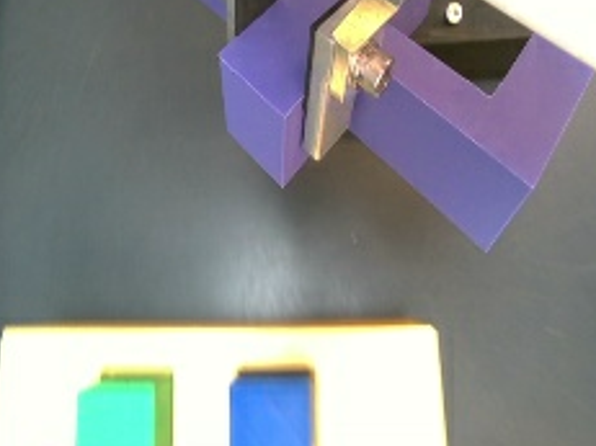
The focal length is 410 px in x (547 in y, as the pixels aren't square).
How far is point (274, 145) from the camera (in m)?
0.148
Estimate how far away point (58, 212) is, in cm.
28.8
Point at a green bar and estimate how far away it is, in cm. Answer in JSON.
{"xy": [114, 439], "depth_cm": 18.1}
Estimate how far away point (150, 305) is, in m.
0.271
